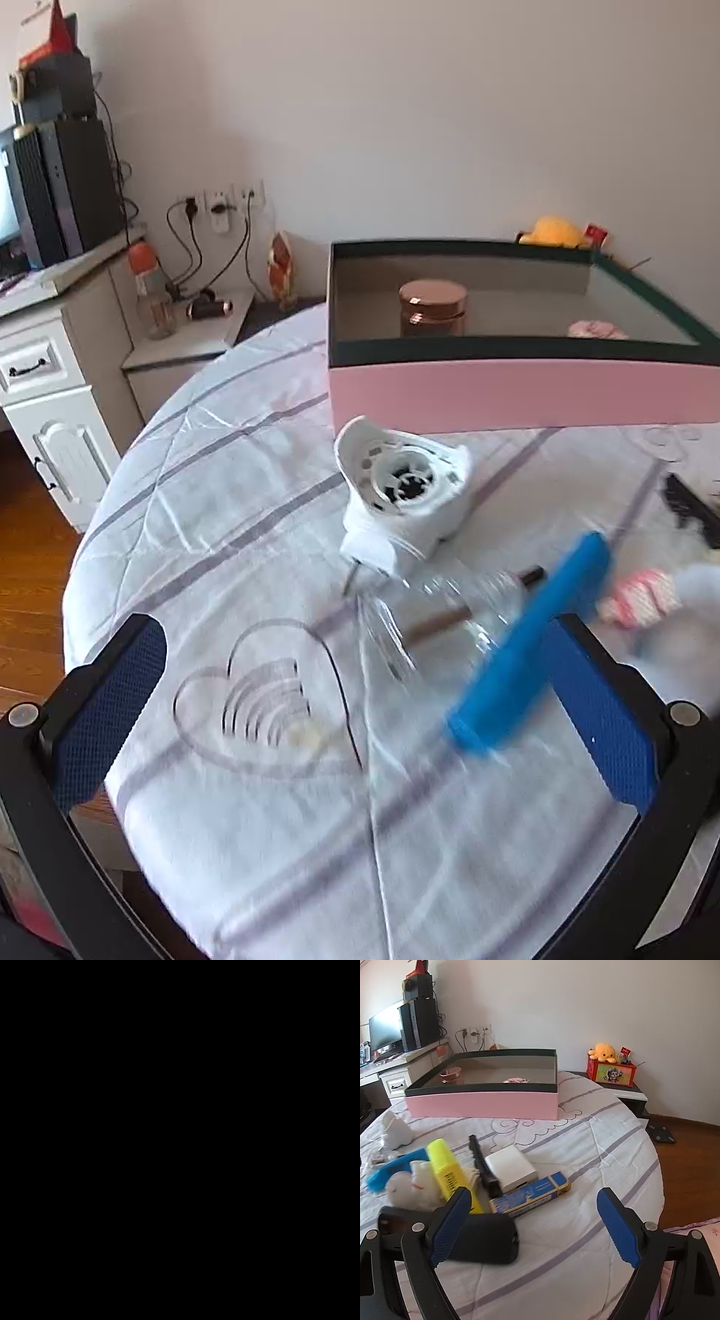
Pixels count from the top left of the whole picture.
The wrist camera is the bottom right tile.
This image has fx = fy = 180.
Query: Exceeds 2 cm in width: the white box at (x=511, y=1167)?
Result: yes
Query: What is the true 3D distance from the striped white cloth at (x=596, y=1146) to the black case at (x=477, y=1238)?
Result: 18.0 cm
